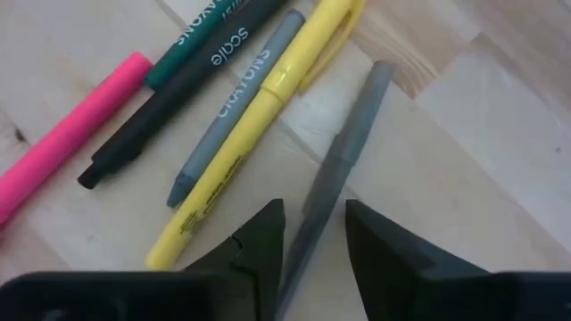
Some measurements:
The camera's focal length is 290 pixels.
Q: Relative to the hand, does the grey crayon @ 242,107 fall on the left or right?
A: That's left.
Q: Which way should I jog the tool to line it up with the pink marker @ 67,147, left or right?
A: Confirmed: left.
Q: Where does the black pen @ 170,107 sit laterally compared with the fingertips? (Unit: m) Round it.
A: Roughly 0.05 metres left.
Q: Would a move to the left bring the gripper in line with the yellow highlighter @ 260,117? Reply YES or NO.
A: YES.
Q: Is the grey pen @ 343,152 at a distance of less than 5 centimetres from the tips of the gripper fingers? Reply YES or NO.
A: YES.
